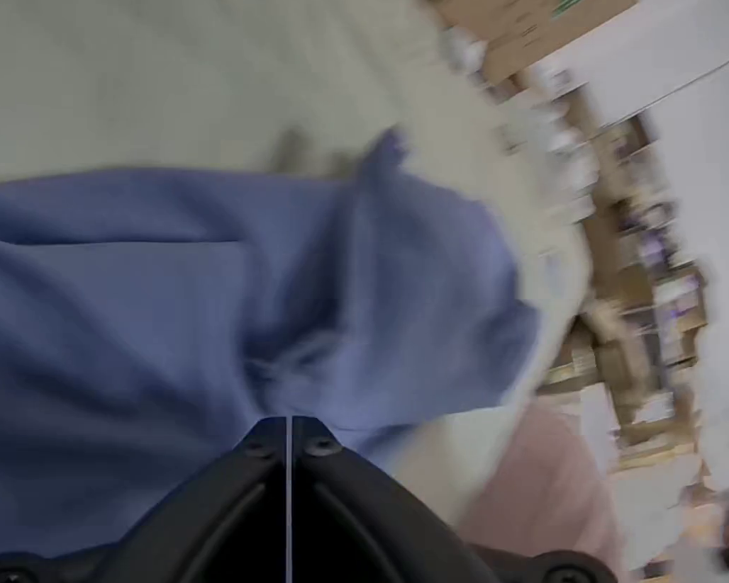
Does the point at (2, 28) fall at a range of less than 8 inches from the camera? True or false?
True
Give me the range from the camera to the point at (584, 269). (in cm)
Around 95.3 centimeters
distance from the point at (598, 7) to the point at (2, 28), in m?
Around 1.160 meters
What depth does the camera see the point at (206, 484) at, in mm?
Around 73 millimeters
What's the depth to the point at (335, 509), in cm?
Around 7.3 centimeters
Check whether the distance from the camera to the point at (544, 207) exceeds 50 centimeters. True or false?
True
